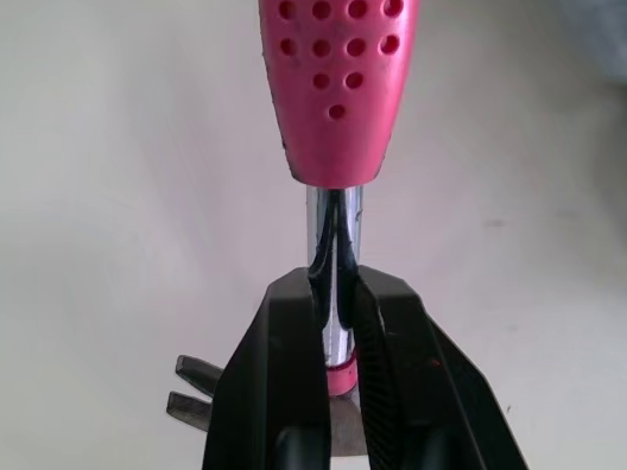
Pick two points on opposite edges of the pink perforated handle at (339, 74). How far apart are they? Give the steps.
True size: about 2.2 cm
Opposite edges: (267, 74), (405, 74)
Size in pixels = 405 - 267 = 138 px
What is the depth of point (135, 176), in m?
0.141
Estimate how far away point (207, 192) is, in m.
0.145
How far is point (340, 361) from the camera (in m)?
0.101
